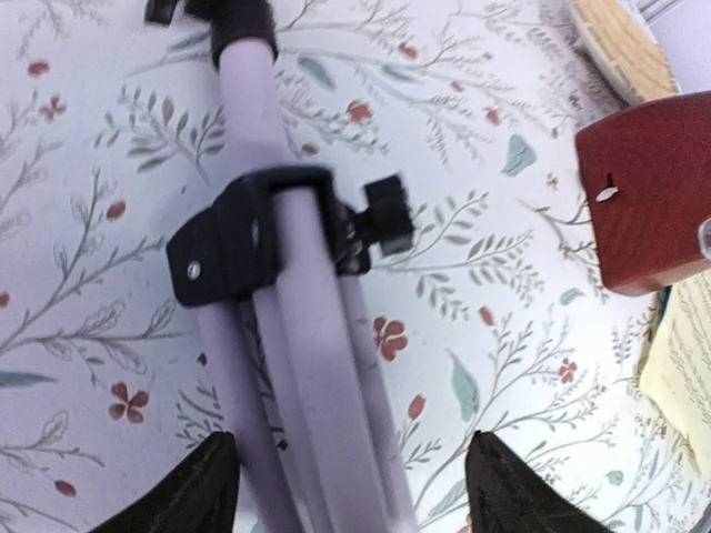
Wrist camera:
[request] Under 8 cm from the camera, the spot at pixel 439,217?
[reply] Nope.
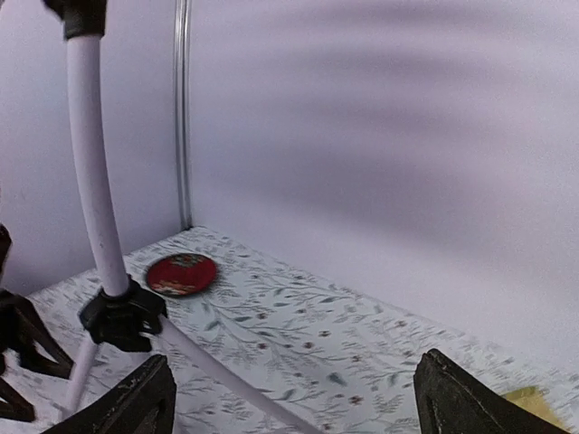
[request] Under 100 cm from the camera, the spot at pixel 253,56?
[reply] Yep.
